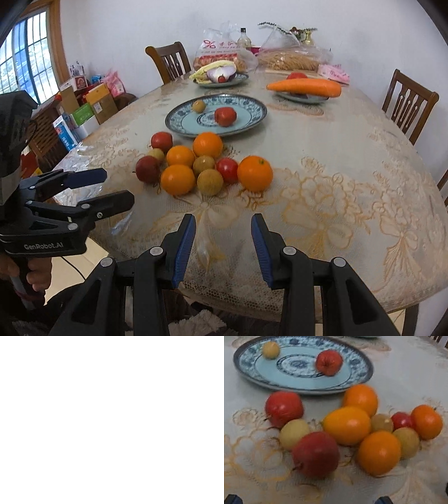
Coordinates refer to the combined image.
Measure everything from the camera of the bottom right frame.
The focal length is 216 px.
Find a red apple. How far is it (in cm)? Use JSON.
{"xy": [328, 362], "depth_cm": 23.3}
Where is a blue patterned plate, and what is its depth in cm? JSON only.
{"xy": [351, 379], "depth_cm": 24.6}
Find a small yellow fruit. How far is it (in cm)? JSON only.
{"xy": [270, 349], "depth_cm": 25.0}
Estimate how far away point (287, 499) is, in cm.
14.1
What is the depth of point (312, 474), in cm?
14.4
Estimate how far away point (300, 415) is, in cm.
17.8
